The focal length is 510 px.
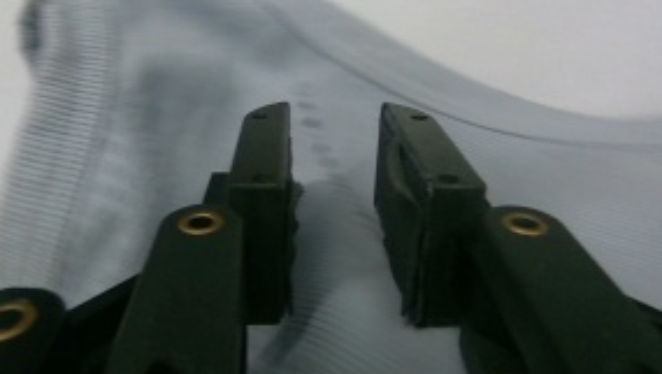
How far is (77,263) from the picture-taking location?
0.429 ft

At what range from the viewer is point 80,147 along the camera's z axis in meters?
0.15

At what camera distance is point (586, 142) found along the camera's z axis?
14.9 centimetres

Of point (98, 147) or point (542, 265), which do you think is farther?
point (98, 147)

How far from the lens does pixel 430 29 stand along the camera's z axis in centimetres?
18.4

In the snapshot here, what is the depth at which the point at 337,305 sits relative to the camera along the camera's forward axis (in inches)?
4.47

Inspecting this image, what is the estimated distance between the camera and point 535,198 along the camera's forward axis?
13.1 centimetres

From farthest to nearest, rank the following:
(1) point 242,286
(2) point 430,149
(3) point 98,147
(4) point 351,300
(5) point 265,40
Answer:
(5) point 265,40 → (3) point 98,147 → (4) point 351,300 → (2) point 430,149 → (1) point 242,286

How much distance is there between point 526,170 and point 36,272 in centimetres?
13.4

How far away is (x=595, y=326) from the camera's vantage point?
0.06 meters

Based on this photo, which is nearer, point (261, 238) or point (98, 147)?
point (261, 238)

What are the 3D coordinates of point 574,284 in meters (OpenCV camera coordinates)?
(0.030, 0.012, 0.066)

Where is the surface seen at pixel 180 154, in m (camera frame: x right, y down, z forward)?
(-0.047, -0.010, 0.153)

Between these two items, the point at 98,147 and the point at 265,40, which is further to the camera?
the point at 265,40

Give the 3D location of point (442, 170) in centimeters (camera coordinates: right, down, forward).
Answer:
(1.8, -0.3, 8.5)

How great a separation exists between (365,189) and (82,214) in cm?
8.0

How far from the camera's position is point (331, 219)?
0.14 metres

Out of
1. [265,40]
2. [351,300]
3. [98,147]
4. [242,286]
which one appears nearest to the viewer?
[242,286]

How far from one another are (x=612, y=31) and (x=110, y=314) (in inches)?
7.19

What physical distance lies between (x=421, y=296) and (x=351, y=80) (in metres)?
0.10

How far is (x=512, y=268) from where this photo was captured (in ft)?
0.22

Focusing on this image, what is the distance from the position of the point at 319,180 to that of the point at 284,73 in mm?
45

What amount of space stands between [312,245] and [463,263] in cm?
5.2
